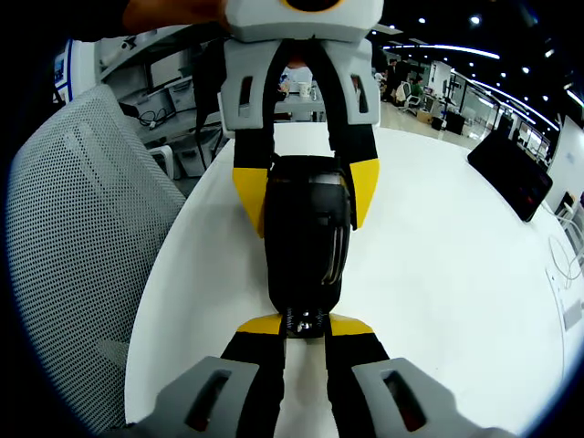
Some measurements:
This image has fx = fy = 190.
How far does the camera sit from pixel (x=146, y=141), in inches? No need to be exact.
~32 in

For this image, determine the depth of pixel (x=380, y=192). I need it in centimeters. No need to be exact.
~22 cm

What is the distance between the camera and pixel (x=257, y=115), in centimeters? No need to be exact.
~9 cm

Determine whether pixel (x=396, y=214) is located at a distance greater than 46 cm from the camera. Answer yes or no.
No

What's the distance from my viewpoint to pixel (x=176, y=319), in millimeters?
~114 mm

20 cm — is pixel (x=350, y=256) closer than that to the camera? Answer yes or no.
Yes

